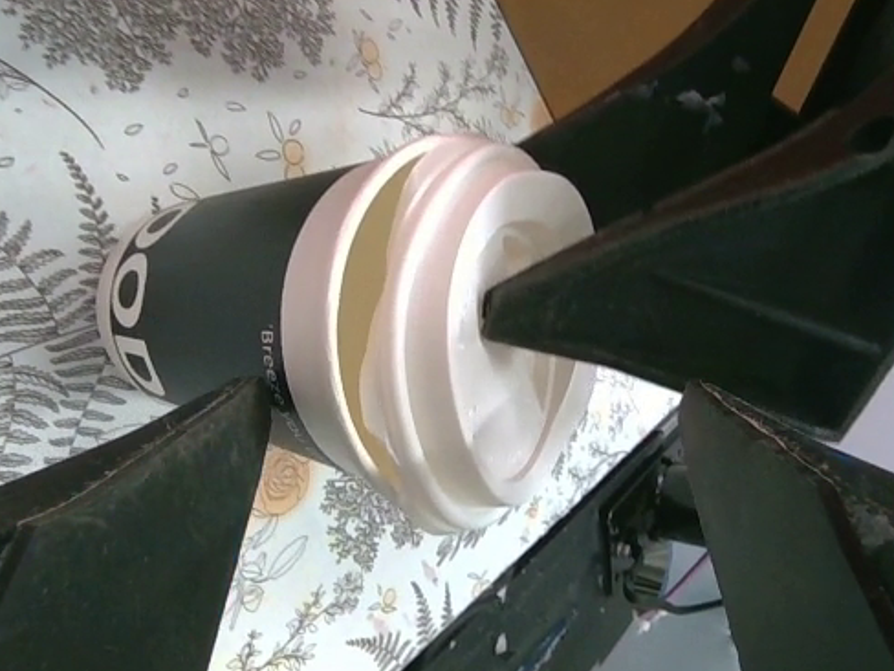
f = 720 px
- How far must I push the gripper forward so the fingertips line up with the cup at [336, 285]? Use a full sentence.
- The along-axis distance from the fingertips to the cup at [336, 285] works out to 0.7 cm.
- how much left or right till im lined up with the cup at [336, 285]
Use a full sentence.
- Seen from the wrist camera, the cup at [336, 285] is offset from the fingertips by 2.6 cm left.
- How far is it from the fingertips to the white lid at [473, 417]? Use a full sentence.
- The white lid at [473, 417] lies roughly 0.4 cm from the fingertips.
